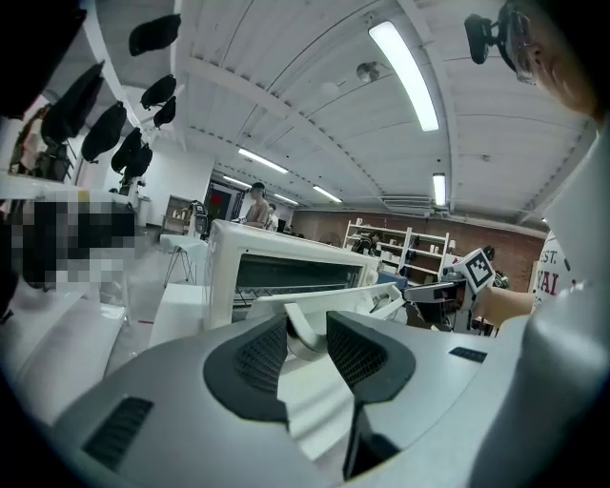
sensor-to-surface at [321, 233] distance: 17.5 feet
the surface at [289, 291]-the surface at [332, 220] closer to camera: the surface at [289, 291]
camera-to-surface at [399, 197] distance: 11.2 feet
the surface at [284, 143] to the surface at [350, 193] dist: 9.2 feet
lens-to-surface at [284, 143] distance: 8.9 feet
